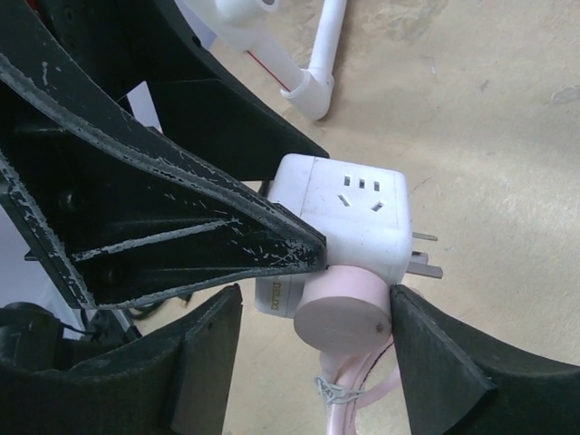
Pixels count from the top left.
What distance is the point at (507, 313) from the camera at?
22.9 cm.

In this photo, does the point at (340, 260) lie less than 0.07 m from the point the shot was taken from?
No.

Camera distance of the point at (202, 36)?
63.6 cm.

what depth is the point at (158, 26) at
15.9 cm.

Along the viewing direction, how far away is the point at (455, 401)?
7.4 cm.

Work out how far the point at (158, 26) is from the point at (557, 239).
24.3 cm.

